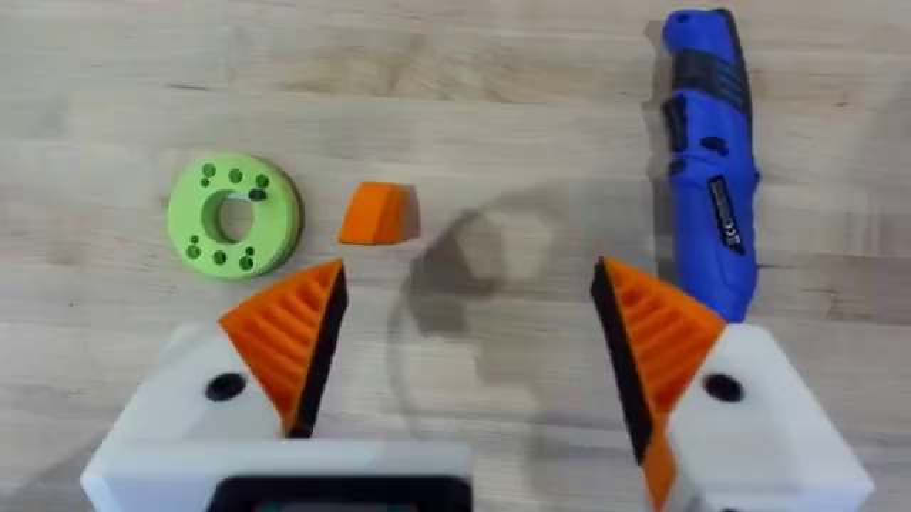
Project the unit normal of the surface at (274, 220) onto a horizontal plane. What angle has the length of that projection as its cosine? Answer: 89 degrees
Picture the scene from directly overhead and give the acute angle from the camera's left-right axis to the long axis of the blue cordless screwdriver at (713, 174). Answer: 86 degrees
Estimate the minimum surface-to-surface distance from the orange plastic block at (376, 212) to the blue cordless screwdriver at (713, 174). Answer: 169mm
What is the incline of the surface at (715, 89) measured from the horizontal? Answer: 6 degrees
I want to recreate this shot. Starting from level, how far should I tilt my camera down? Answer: 86 degrees
